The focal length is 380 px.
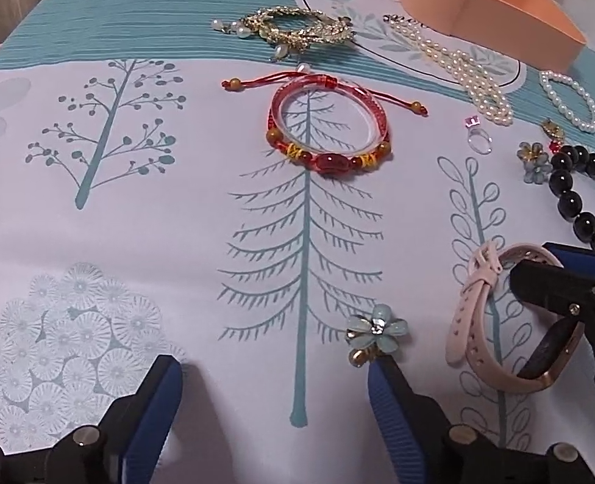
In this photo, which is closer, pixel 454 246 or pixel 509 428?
pixel 509 428

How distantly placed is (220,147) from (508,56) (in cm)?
26.4

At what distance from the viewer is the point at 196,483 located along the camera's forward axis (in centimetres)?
10.6

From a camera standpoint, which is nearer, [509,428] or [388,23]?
[509,428]

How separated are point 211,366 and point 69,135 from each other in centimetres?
13.9

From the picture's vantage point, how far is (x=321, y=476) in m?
0.11

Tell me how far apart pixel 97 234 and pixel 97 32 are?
0.17 metres

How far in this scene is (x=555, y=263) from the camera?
0.463 ft

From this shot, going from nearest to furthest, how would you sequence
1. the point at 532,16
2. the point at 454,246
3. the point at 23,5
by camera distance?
the point at 454,246 → the point at 532,16 → the point at 23,5

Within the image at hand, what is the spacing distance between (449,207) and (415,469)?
13.0cm

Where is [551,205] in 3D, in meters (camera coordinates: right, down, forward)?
(0.150, -0.023, 0.184)

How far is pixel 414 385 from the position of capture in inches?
5.16

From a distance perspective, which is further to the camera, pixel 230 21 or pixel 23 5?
pixel 23 5

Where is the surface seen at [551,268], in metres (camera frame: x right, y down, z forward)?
(0.106, 0.010, 0.130)

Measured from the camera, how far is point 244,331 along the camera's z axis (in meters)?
0.13

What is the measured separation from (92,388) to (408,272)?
0.13m

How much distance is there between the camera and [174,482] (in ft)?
0.34

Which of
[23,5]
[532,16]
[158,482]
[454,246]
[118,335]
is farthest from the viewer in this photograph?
[23,5]

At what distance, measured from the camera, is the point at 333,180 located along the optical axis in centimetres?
16.8

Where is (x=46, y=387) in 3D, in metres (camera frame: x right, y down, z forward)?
(-0.096, 0.055, 0.112)

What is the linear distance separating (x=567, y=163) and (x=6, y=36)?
145.7cm

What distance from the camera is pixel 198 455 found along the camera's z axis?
11.1cm

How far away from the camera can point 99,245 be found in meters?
0.14
